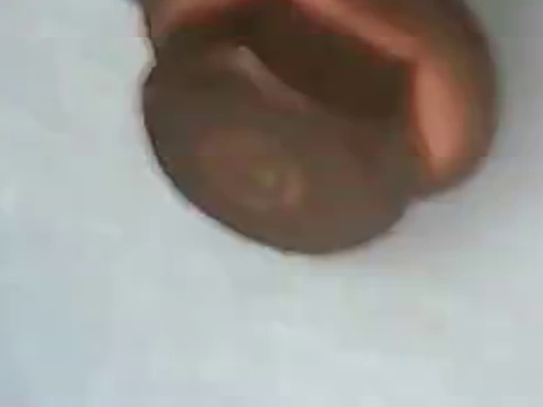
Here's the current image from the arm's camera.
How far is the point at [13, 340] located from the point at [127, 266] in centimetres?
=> 2.1 centimetres.
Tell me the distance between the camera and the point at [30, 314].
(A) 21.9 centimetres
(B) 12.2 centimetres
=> B
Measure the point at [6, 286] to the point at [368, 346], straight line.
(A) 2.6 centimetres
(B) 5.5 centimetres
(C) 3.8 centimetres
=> B
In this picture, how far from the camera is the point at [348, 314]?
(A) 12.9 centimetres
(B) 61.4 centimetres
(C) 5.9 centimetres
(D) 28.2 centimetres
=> A
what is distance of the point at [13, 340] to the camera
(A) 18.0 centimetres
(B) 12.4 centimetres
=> B
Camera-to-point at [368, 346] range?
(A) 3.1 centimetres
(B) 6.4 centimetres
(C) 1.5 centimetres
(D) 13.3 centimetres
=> D
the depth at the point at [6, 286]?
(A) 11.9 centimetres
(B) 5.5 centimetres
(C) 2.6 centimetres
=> A
